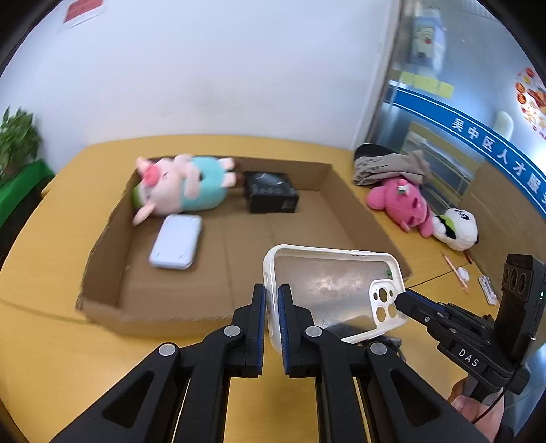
Query: Which one is more distant from the lens: point 216,71 or the pig plush @ 180,185?
Result: point 216,71
Query: Find a white phone case and give the pixel.
Result: 327,290
Query: Find a black box. Give the pixel, then the depth in cm.
Result: 271,192, 41 cm
Query: At what distance from the camera does point 377,294 appear? [cm] Roughly is fine.
Result: 17
Query: Where in the image do you see a pink plush, and how far from the camera (in cm)?
Result: 401,202, 47 cm
